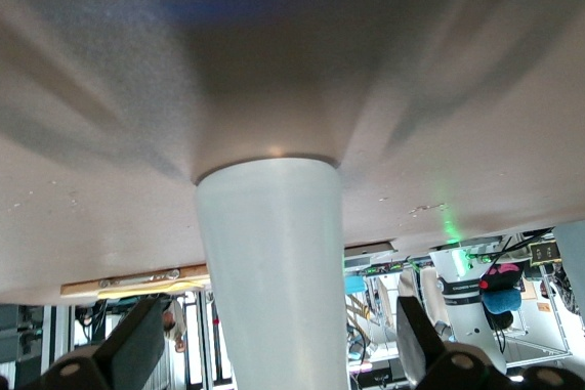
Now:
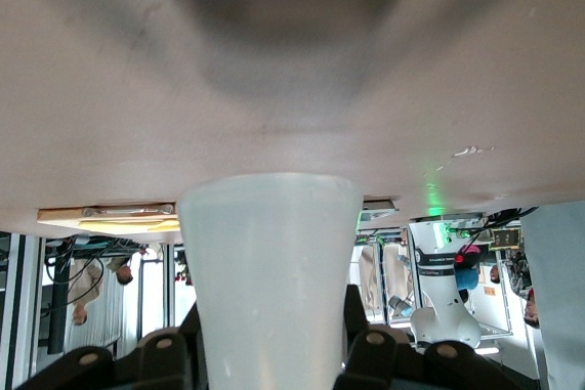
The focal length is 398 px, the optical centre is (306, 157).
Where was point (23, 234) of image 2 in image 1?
[53, 305]
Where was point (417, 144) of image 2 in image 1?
[364, 212]
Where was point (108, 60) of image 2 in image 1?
[58, 215]
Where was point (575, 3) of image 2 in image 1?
[387, 146]
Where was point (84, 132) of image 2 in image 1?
[67, 244]
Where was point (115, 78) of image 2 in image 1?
[70, 220]
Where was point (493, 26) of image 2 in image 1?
[335, 163]
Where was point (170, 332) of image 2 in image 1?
on the gripper
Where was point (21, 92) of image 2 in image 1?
[5, 234]
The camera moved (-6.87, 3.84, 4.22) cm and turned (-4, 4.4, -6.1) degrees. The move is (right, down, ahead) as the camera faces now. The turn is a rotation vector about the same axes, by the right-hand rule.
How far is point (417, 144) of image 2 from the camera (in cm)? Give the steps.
In image 1: (364, 212)
Lens distortion: small
With the camera's turn undone = (364, 212) rotated by (4, -4.4, 6.1) degrees = (328, 188)
Shift in x = 328 - 417 = -89 px
Pixels from centre = 328 - 306 = 22 px
Depth = (focal length × move right - pixels from centre × move ahead) / shift = (398 × (-6.87) - 22 × 4.22) / (-89) = (-2734.26 - 92.84) / (-89) = -2827.1 / (-89) = 31.8 cm
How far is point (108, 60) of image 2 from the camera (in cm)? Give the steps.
In image 1: (58, 215)
Lens distortion: small
With the camera's turn undone = (58, 215) rotated by (4, -4.4, 6.1) degrees = (11, 160)
Shift in y = 160 - 60 = 100 px
Pixels from centre = 160 - 157 = 3 px
Depth = (focal length × move down - pixels from centre × move ahead) / shift = (398 × 3.84 - 3 × 4.22) / 100 = (1528.32 - 12.66) / 100 = 1515.66 / 100 = 15.2 cm
